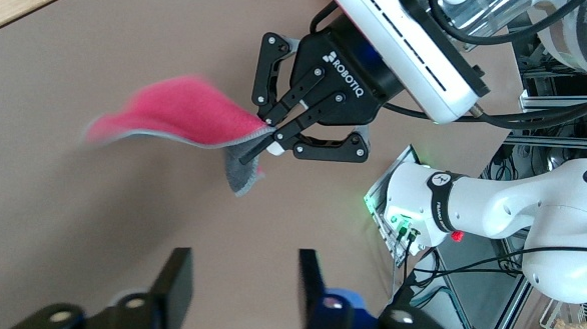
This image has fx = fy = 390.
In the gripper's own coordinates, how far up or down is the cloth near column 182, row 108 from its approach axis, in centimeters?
Up: 6.1 centimeters.
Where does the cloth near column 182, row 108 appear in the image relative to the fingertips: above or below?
Above.
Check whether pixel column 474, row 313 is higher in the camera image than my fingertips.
No.
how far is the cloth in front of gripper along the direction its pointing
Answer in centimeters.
14.2 centimeters.
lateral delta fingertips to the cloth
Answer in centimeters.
Left: 5.7 centimeters.
